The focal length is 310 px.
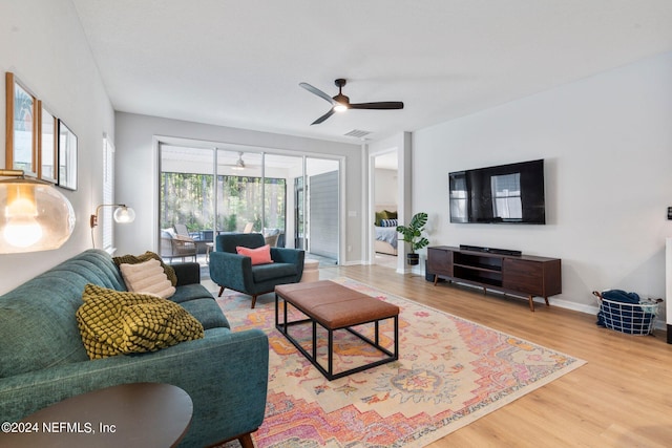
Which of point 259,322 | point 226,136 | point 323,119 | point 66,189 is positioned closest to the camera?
point 66,189

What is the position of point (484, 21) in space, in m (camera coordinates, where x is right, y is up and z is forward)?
(1.20, 1.63, 2.50)

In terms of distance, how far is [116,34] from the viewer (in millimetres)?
2689

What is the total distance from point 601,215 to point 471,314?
1768mm

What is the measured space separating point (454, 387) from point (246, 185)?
15.5ft

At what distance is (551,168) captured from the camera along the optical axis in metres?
3.81

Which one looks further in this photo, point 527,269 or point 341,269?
point 341,269

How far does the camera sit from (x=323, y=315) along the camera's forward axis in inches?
85.2

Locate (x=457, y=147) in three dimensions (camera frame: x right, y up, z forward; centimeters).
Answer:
(196, 124, 502)

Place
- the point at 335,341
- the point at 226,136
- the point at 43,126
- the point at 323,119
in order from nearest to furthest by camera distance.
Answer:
the point at 43,126 < the point at 335,341 < the point at 323,119 < the point at 226,136

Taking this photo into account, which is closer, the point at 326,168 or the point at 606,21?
the point at 606,21

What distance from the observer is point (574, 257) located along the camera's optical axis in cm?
362

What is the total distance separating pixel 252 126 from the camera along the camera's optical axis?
17.9ft

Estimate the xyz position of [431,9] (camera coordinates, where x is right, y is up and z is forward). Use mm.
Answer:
(724, 1632, 2367)

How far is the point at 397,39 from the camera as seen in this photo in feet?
9.06

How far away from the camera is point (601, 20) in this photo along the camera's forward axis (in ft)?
8.09

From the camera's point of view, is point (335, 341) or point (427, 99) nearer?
point (335, 341)

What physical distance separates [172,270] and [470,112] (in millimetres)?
4551

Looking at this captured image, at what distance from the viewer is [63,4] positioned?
2.10 meters

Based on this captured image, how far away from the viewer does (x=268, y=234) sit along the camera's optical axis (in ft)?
19.1

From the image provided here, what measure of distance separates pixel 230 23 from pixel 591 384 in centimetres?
374

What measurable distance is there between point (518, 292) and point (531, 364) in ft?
5.37

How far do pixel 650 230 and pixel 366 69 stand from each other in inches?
128
